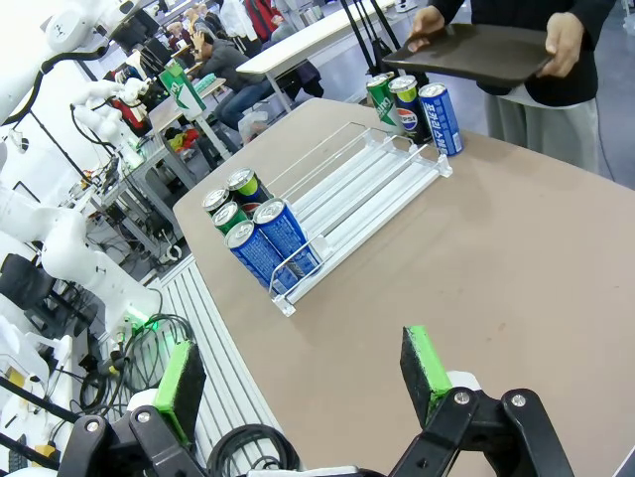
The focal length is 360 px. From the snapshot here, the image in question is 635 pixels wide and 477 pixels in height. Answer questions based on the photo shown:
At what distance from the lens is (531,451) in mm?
72

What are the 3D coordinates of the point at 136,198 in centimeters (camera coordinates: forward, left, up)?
(269.9, 149.7, 40.9)

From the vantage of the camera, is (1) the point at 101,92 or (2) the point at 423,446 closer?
(2) the point at 423,446

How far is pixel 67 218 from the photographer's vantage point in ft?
2.501

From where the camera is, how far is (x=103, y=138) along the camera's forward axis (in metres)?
2.166

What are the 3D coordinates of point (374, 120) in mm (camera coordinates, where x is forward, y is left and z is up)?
(847, -138, 313)

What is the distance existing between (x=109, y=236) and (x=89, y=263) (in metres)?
2.612

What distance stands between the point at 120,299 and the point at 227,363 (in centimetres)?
39.5

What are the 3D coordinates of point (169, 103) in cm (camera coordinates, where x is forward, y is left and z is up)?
(273.4, 127.2, 122.7)

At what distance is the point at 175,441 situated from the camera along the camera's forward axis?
3.27 inches

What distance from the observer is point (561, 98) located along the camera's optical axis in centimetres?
67.6

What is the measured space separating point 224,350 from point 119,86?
86.35 inches

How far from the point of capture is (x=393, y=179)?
0.651 m

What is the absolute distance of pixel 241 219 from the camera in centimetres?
56.2

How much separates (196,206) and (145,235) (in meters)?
1.969

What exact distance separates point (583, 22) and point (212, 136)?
2355mm

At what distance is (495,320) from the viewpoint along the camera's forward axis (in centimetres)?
39.6

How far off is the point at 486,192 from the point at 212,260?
1.840ft

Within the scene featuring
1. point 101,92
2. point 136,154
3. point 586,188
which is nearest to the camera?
point 586,188

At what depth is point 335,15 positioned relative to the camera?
7.499 ft

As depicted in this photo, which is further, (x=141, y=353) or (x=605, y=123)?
(x=605, y=123)

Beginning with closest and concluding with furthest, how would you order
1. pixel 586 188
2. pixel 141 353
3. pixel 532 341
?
pixel 532 341, pixel 586 188, pixel 141 353

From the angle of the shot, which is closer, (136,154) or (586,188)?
(586,188)
